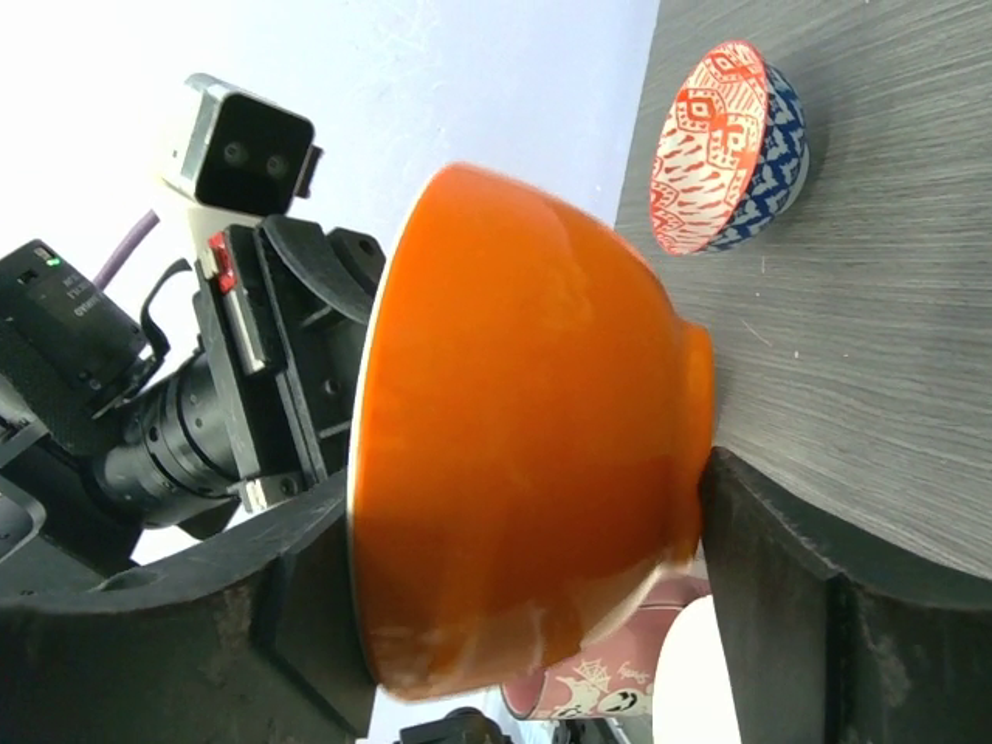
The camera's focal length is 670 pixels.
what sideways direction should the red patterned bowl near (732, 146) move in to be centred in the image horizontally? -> Left
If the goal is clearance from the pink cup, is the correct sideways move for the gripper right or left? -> Left
